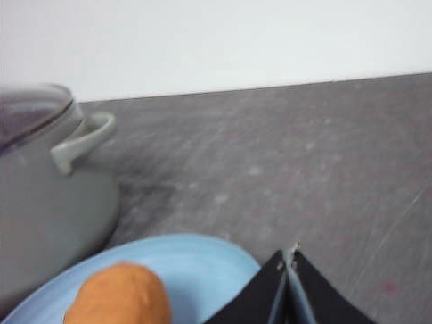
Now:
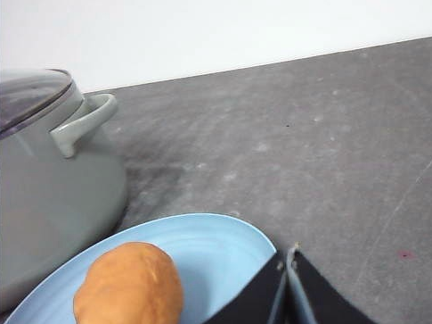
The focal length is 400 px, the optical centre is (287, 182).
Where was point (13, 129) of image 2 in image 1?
[14, 146]
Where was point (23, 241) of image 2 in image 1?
[14, 255]
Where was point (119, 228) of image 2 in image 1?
[109, 244]
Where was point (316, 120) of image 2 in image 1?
[308, 147]
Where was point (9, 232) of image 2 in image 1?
[1, 245]
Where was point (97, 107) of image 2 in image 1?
[97, 127]
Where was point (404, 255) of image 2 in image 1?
[389, 289]
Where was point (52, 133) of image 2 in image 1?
[52, 151]
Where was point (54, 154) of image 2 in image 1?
[52, 171]
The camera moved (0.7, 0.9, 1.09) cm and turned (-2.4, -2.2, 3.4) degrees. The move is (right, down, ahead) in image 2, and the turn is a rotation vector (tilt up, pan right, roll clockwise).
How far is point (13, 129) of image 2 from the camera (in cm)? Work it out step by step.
In image 1: (14, 146)
Lens distortion: small
With the camera's turn undone = (14, 146) rotated by (2.4, 2.2, -3.4) degrees = (33, 146)
Shift in x = 33 − 13 = 20 px
Pixels from centre = 33 − 287 = -254 px
Depth = (focal length × move right − pixels from centre × move ahead) / shift = (400 × 0.7 − (-254) × 1.09) / 20 = (280 − (-276.86)) / 20 = 556.86 / 20 = 27.8 cm
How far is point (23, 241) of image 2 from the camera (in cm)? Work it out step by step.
In image 1: (14, 255)
Lens distortion: small
With the camera's turn undone = (14, 255) rotated by (2.4, 2.2, -3.4) degrees = (42, 251)
Shift in x = 42 − 23 = 19 px
Pixels from centre = 42 − 287 = -245 px
Depth = (focal length × move right − pixels from centre × move ahead) / shift = (400 × 0.7 − (-245) × 1.09) / 19 = (280 − (-267.05)) / 19 = 547.05 / 19 = 28.8 cm
